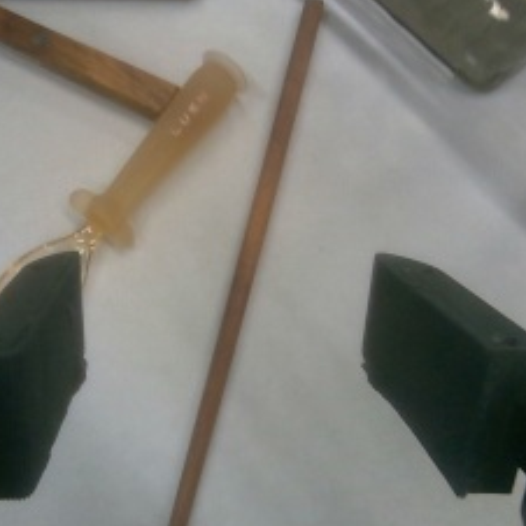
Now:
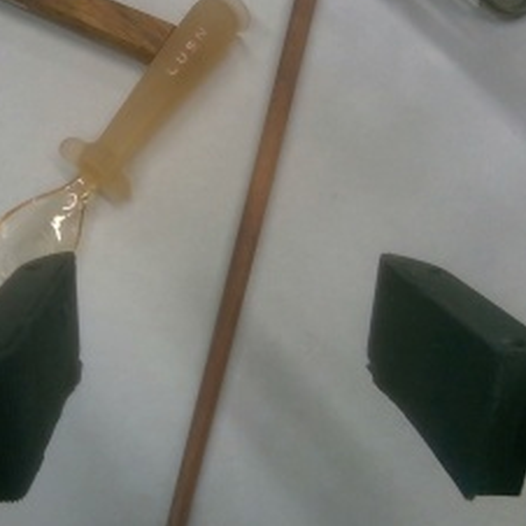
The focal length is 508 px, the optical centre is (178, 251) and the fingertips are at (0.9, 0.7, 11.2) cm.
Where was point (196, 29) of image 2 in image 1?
[198, 92]
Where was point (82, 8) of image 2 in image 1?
[93, 67]
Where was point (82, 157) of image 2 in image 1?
[90, 207]
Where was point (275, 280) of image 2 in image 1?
[267, 326]
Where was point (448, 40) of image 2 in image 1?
[426, 108]
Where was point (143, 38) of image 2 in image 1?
[149, 97]
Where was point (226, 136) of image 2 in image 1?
[224, 189]
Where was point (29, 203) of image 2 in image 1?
[40, 249]
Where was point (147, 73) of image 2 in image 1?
[153, 129]
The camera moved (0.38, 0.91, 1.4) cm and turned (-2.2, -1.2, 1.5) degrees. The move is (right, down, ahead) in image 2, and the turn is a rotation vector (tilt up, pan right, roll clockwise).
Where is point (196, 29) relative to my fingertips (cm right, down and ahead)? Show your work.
Same point in image 1: (198, 92)
Lens distortion: small
Corrected for the turn = (198, 92) rotated by (2.2, 1.2, -1.5) degrees = (205, 70)
Disparity in y = 70 - 29 = 41 px
Pixels from centre = 70 - 251 = -181 px
Depth = (focal length × move down - pixels from centre × move ahead) / disparity = (508 × 0.91 - (-181) × 1.4) / 41 = (462.28 - (-253.4)) / 41 = 715.68 / 41 = 17.5 cm
Right of the camera = (x - centre x) × depth / focal length = (196 - 178) × 17.5 / 508 = 0.6 cm
Down from the camera = (y - centre y) × depth / focal length = (29 - 251) × 17.5 / 508 = -7.6 cm
From the fingertips = (right, down, depth) - fingertips = (0.6, -7.6, 17.5) - (0.9, 0.7, 11.2) = (-0.3, -8.3, 6.3) cm
If I closed now, would that point be between the fingertips? no
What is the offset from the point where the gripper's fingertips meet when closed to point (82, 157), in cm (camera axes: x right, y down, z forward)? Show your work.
Same point in image 1: (90, 207)
Lens distortion: small
Corrected for the turn = (90, 207) rotated by (2.2, 1.2, -1.5) degrees = (99, 190)
Disparity in y = 190 - 157 = 33 px
Pixels from centre = 190 - 251 = -61 px
Depth = (focal length × move down - pixels from centre × move ahead) / disparity = (508 × 0.91 - (-61) × 1.4) / 33 = (462.28 - (-85.4)) / 33 = 547.68 / 33 = 16.6 cm
Right of the camera = (x - centre x) × depth / focal length = (82 - 178) × 16.6 / 508 = -3.1 cm
Down from the camera = (y - centre y) × depth / focal length = (157 - 251) × 16.6 / 508 = -3.1 cm
From the fingertips = (right, down, depth) - fingertips = (-3.1, -3.1, 16.6) - (0.9, 0.7, 11.2) = (-4.0, -3.8, 5.4) cm
If I closed now, would that point be between the fingertips? no
